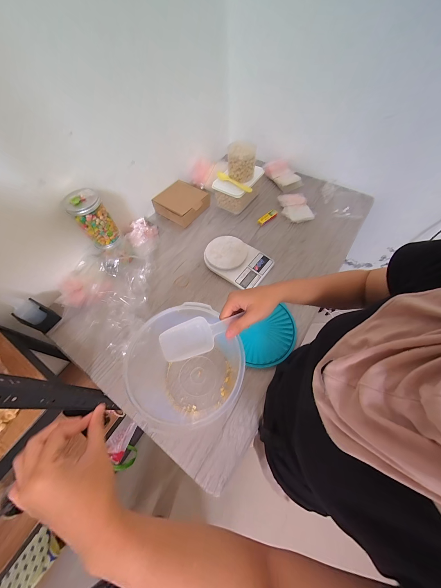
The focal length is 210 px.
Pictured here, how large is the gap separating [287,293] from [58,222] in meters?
0.669

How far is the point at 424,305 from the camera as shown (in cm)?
19.7

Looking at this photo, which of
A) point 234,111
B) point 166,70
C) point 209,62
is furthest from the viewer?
point 234,111

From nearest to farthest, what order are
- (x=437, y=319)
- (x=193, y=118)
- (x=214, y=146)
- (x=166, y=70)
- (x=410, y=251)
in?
1. (x=437, y=319)
2. (x=410, y=251)
3. (x=166, y=70)
4. (x=193, y=118)
5. (x=214, y=146)

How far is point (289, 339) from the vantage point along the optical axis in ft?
1.812

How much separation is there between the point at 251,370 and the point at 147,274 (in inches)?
16.42

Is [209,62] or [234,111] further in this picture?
[234,111]

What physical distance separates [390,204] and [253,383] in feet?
2.989

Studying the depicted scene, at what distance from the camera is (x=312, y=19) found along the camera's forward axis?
224mm

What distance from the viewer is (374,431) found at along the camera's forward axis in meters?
0.183

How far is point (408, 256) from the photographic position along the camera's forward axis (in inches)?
10.82

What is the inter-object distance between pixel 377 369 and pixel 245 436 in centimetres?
37.2

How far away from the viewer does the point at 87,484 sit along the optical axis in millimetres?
201

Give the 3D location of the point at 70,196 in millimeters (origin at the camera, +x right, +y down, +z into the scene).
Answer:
(-379, -245, 530)

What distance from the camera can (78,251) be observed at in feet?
2.201

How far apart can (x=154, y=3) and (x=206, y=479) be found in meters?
0.843

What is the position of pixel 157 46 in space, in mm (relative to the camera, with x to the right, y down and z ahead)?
(-123, -487, 411)

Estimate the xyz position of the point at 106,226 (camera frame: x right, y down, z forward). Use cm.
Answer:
(-32.2, -19.1, 59.4)

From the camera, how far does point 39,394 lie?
15.78 inches

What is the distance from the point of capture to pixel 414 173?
731 millimetres

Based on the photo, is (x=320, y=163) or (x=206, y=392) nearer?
(x=206, y=392)

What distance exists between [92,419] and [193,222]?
66.6 centimetres

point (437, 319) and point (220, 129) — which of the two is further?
point (220, 129)
